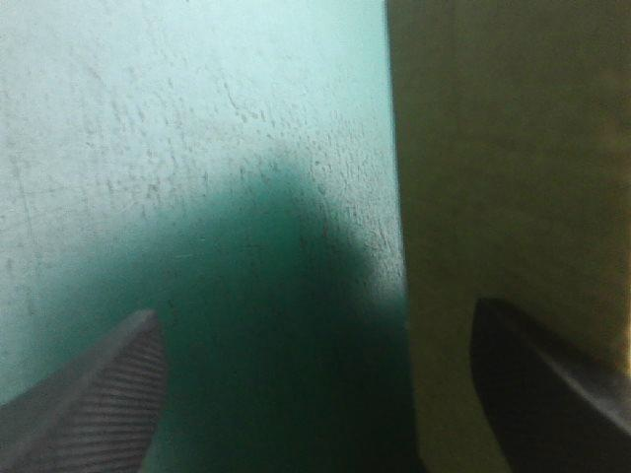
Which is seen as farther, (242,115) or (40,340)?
(242,115)

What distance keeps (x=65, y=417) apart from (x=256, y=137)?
0.316 m

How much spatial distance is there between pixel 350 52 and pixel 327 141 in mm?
113

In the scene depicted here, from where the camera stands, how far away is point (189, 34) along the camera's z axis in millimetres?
365

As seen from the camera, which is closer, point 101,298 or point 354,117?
point 101,298

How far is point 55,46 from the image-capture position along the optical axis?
29.8 centimetres

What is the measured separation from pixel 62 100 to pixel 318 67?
22.9cm

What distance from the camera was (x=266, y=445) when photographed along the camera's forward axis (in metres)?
0.313

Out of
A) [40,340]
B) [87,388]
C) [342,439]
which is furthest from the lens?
[342,439]

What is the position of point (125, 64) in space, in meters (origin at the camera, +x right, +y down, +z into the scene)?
(-0.123, -0.098, 0.325)

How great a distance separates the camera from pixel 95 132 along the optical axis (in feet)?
0.981

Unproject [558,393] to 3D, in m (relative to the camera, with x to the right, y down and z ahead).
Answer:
(0.041, 0.030, 0.082)

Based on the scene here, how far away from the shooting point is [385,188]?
0.455 metres

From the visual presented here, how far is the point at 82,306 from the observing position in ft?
0.881

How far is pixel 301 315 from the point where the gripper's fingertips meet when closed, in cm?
23.9

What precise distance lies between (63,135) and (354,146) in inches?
9.57

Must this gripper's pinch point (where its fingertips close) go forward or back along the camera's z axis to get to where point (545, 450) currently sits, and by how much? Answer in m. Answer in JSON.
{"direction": "back", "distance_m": 0.033}

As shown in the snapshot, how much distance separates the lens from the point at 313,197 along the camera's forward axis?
39.6cm

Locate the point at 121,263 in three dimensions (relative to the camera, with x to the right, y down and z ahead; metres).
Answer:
(-0.112, 0.030, 0.288)

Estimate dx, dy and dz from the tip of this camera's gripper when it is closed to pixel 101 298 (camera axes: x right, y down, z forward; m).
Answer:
(-0.120, 0.017, 0.156)

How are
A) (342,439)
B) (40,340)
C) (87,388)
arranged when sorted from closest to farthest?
(87,388) < (40,340) < (342,439)

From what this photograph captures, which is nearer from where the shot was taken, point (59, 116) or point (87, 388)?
point (87, 388)

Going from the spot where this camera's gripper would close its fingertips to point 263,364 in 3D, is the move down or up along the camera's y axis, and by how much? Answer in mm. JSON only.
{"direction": "down", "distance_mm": 70}

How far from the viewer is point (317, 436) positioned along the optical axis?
13.26 inches

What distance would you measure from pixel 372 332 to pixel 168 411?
0.566ft

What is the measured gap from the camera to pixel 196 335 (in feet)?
0.995

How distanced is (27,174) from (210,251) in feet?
0.374
